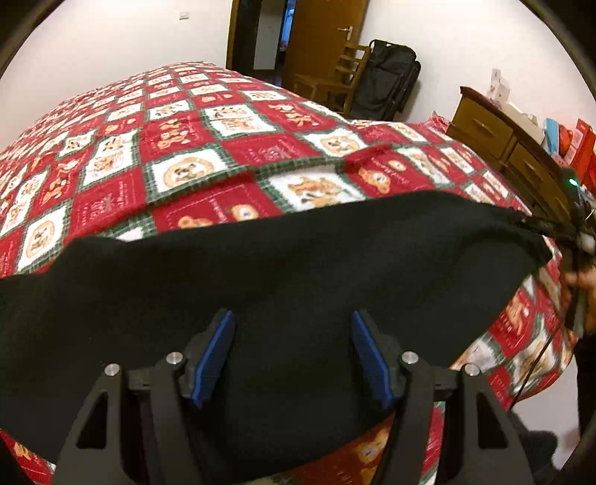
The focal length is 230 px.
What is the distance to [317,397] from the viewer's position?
93 millimetres

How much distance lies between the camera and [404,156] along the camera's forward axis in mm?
254

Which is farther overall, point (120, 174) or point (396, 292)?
point (120, 174)

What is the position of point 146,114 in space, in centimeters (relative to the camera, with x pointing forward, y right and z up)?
(29.8, -26.7, 25.6)

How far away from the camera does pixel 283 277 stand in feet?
0.417

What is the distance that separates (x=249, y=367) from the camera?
0.319 ft

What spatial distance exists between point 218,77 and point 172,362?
70.4cm

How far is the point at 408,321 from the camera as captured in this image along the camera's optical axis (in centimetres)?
12.3

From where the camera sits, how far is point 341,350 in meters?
0.107

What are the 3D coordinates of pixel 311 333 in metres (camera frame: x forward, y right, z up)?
(0.110, 0.010, -0.040)

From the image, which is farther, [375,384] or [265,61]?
[265,61]

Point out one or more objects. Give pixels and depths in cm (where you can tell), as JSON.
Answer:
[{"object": "black bag", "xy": [391, 78], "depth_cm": 117.5}, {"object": "open door", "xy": [320, 37]}, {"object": "wooden chair", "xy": [335, 82], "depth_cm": 151.5}, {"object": "wooden dresser", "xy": [495, 138]}]

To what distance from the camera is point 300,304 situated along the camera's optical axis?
0.394 feet

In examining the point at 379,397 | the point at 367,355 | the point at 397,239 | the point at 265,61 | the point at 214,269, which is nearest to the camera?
the point at 379,397

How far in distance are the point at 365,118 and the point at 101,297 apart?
1938mm

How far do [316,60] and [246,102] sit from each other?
2107 millimetres

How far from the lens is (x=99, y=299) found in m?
0.095

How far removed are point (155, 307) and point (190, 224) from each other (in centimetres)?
7.8
